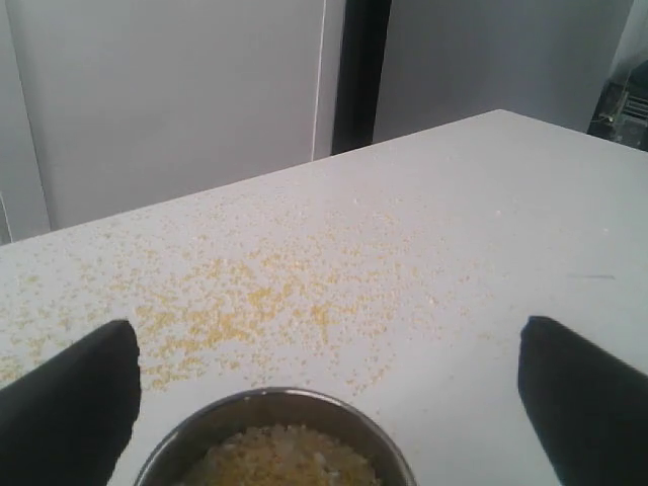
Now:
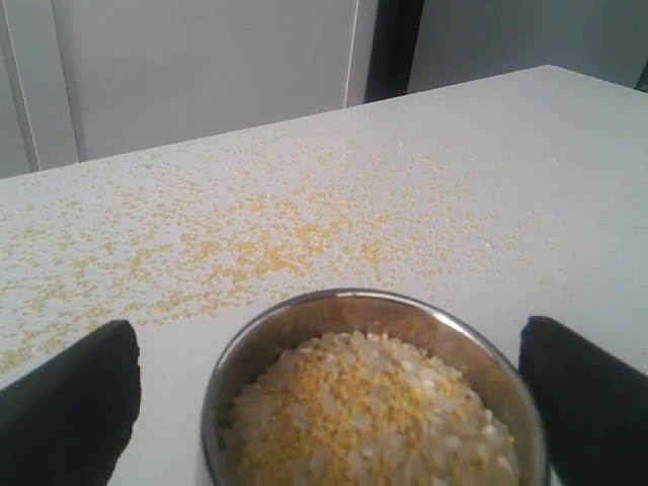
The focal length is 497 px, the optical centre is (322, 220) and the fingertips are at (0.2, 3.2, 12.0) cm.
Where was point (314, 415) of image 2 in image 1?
out of view
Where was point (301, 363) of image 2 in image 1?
[222, 462]
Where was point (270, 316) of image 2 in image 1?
[195, 420]
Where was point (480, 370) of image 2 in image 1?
[381, 458]
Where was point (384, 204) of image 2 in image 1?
[336, 263]
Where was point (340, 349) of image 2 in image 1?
[260, 444]
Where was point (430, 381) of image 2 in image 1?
[336, 471]
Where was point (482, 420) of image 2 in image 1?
out of view
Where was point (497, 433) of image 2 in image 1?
out of view
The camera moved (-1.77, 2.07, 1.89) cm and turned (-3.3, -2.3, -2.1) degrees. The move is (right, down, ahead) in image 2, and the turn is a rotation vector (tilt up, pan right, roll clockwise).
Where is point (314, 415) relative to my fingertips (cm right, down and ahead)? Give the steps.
Same point in image 1: out of view, so can't triangulate
Depth ≈ 10.4 cm
Right of the camera = (x - centre x) × depth / focal length = (314 - 322) × 10.4 / 497 = -0.2 cm
Down from the camera = (y - centre y) × depth / focal length = (415 - 220) × 10.4 / 497 = 4.1 cm
From the fingertips = (right, down, depth) - fingertips = (-0.2, 4.1, 10.4) - (0.2, 3.2, 12.0) = (-0.4, 0.9, -1.6) cm
If I closed now, would that point be between the fingertips? yes
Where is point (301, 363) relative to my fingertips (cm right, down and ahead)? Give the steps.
Same point in image 1: (222, 462)
Lens distortion: small
With the camera's turn undone = (222, 462) rotated by (3.3, 2.3, 2.1) degrees = (237, 423)
Parallax in x = 237 - 301 = -64 px
Pixels from centre = 237 - 322 = -85 px
Depth = (focal length × move right - pixels from centre × move ahead) / parallax = (497 × (-1.77) - (-85) × 1.89) / (-64) = (-879.69 - (-160.65)) / (-64) = -719.04 / (-64) = 11.2 cm
Right of the camera = (x - centre x) × depth / focal length = (301 - 322) × 11.2 / 497 = -0.5 cm
Down from the camera = (y - centre y) × depth / focal length = (363 - 220) × 11.2 / 497 = 3.2 cm
From the fingertips = (right, down, depth) - fingertips = (-0.5, 3.2, 11.2) - (0.2, 3.2, 12.0) = (-0.7, 0.0, -0.8) cm
If I closed now, would that point be between the fingertips? yes
